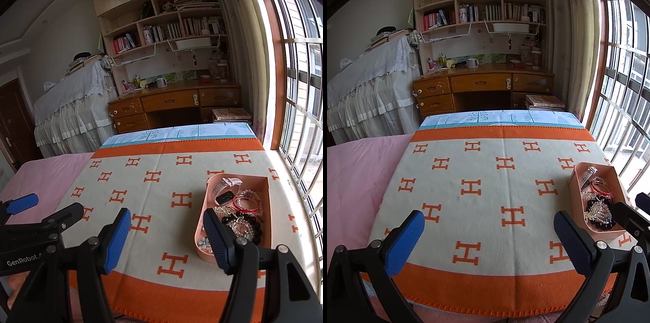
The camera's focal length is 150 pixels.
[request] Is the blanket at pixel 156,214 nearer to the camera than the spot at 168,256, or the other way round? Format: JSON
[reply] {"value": "spot at 168,256"}
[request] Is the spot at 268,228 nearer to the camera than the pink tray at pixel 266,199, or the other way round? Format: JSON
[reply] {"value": "spot at 268,228"}
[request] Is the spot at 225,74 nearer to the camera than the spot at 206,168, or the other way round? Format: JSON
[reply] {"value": "spot at 206,168"}
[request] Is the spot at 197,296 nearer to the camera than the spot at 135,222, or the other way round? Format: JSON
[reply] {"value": "spot at 197,296"}
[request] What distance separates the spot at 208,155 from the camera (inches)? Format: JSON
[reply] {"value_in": 17.6}
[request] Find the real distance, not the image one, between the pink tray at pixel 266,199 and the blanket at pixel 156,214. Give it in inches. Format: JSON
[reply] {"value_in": 9.3}
